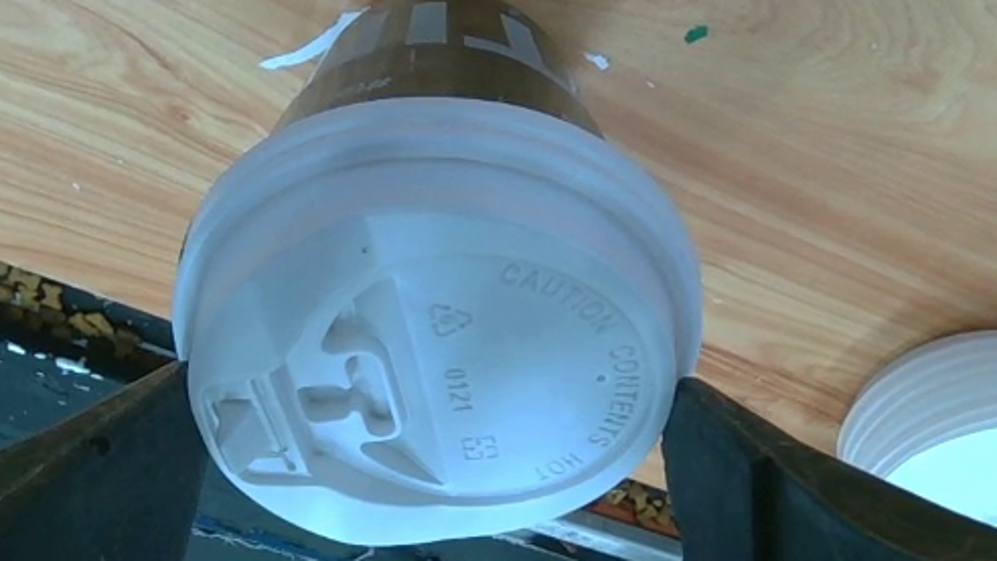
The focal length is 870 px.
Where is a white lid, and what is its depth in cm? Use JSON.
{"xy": [436, 310], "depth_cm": 12.2}
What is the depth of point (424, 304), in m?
0.121
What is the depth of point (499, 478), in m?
0.142
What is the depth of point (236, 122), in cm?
23.5
